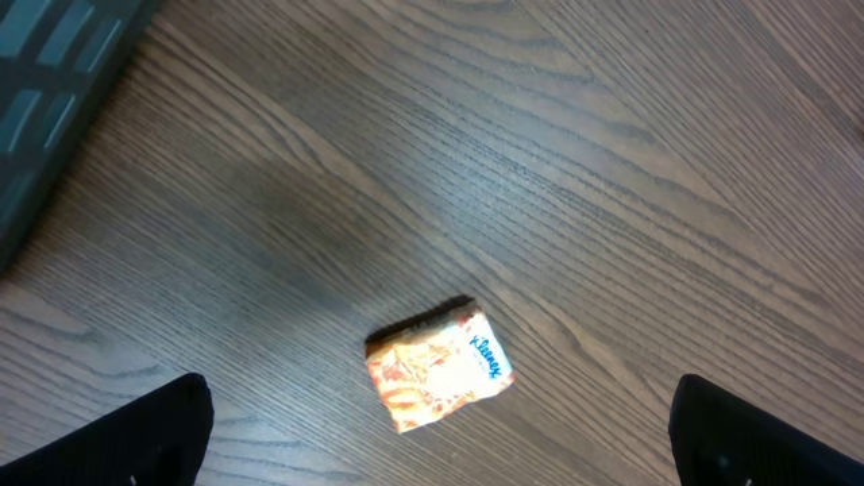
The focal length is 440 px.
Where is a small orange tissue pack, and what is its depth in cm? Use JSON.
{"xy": [439, 370], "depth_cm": 24.7}
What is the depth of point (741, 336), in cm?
30.8
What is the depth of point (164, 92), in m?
0.22
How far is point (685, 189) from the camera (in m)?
0.28
